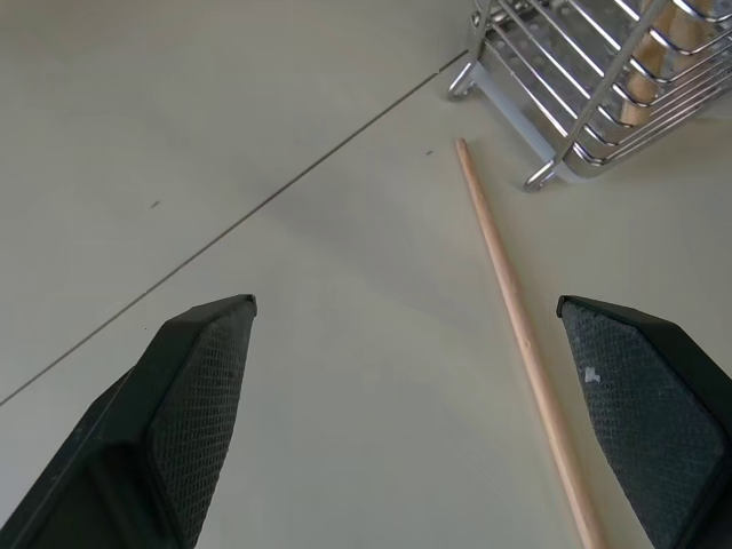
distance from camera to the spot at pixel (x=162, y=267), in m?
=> Close to 0.197 m.
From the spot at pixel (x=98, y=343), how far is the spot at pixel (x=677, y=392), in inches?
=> 7.8 in or so.
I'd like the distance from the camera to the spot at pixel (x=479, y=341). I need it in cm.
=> It's about 17.7 cm away.
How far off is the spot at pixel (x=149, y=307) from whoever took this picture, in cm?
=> That's 19.1 cm.
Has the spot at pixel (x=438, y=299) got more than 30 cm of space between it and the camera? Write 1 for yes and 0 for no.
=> 0
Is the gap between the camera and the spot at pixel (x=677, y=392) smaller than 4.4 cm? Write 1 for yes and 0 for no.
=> 0
